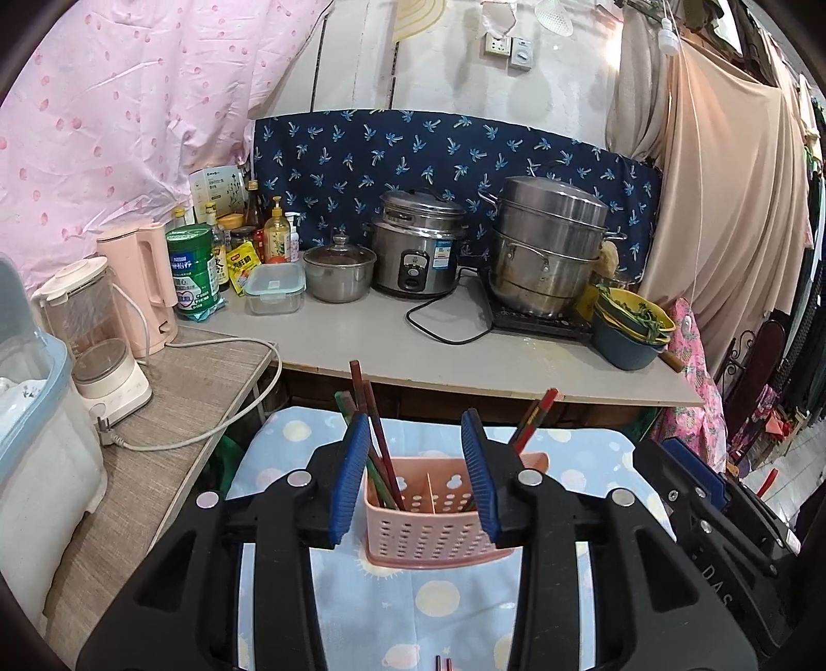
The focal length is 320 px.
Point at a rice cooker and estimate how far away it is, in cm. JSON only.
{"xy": [419, 229], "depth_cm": 73.6}
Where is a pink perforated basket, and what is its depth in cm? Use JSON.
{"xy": [426, 537], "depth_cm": 25.8}
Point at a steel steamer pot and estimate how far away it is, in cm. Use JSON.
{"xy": [549, 232], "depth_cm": 62.8}
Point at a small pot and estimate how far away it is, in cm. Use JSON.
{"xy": [339, 269], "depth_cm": 72.8}
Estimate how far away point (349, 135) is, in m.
0.85
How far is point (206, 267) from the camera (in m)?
0.59
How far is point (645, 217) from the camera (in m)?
0.82
